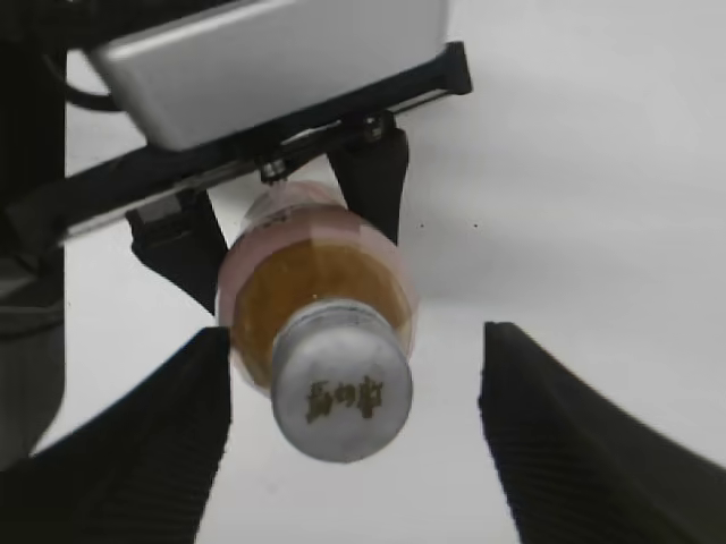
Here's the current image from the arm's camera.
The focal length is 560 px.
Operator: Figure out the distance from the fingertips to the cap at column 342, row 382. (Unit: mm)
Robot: 22 mm
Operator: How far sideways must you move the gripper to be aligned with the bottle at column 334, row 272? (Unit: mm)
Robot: 6 mm left
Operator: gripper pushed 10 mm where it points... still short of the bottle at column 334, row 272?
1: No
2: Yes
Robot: 2
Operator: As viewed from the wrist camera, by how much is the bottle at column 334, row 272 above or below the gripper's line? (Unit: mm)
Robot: 12 mm up
